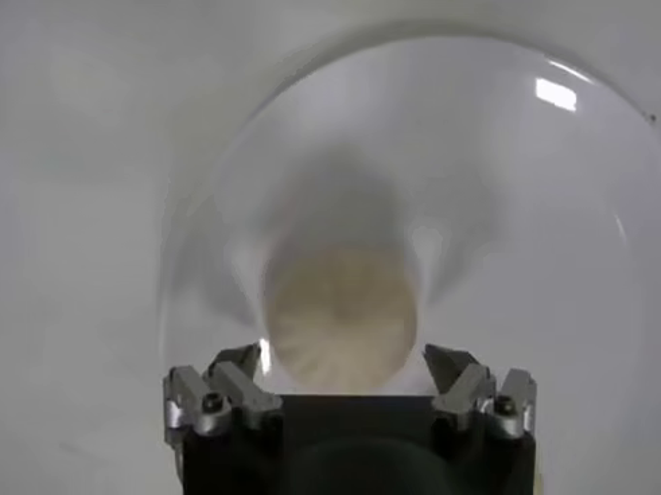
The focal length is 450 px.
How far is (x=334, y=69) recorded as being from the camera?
237 millimetres

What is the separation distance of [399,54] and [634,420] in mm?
263

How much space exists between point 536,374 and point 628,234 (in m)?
0.101

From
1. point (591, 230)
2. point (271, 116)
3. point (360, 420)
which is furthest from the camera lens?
point (591, 230)

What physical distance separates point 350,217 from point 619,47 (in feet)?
0.664

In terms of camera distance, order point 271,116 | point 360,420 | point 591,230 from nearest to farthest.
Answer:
point 360,420 → point 271,116 → point 591,230

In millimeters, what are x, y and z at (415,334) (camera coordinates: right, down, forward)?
(47, 48, 246)

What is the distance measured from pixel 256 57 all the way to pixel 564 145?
186 millimetres

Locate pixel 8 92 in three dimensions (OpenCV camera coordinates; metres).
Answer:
(-0.180, -0.087, 0.245)

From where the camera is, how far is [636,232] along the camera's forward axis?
27.0 cm

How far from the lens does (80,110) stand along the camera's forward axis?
24.9cm

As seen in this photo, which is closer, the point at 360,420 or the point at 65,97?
the point at 360,420

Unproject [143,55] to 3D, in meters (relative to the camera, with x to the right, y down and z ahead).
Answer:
(-0.107, -0.109, 0.252)

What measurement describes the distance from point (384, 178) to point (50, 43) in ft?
0.665

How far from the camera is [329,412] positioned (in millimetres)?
156

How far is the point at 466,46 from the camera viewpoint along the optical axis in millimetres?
241

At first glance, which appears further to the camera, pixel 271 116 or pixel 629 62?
pixel 629 62

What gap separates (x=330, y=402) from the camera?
0.162 metres

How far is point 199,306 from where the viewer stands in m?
0.237

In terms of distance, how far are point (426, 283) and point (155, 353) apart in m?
0.161

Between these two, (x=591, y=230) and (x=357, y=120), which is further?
(x=591, y=230)

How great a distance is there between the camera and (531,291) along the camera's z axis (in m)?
0.272

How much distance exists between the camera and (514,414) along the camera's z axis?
14.7 cm
